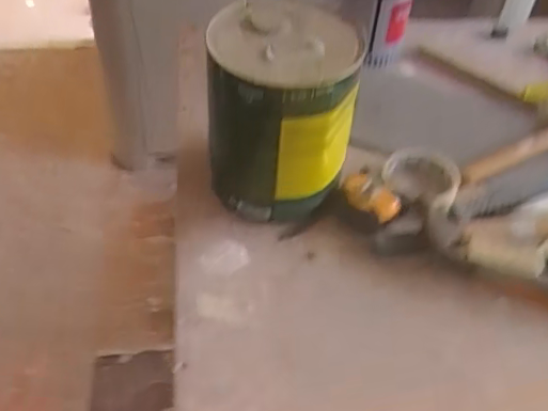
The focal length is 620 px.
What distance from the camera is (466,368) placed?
24.28 inches

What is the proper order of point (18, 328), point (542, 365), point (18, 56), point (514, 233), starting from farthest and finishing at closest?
point (18, 56), point (18, 328), point (514, 233), point (542, 365)

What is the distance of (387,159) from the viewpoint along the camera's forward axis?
78.9 centimetres

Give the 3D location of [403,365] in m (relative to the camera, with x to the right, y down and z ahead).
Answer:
(0.127, 0.158, 0.622)

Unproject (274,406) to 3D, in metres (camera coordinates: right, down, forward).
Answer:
(0.000, 0.185, 0.578)

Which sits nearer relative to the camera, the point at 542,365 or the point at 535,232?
the point at 542,365

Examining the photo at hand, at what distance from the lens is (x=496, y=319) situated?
0.65 meters

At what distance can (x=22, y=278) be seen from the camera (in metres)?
1.52

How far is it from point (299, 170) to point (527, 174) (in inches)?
13.28

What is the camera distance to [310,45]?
639 mm

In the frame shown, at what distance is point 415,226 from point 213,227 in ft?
0.75

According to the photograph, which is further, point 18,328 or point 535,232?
point 18,328

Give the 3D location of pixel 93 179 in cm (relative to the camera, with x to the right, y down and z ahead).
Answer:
(-53.2, -7.6, 181.4)

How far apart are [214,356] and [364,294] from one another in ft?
0.58

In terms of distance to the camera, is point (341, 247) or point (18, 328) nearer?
point (341, 247)

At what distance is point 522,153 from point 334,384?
1.401 feet

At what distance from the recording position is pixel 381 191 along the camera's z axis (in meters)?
0.71

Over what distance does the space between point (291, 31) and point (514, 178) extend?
1.210 ft

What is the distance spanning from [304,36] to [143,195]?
125.7 centimetres

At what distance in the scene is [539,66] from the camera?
984mm

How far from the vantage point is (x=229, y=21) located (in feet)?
2.15

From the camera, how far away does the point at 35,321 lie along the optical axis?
1443mm

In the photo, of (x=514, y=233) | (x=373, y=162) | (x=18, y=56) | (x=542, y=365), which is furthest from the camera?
(x=18, y=56)
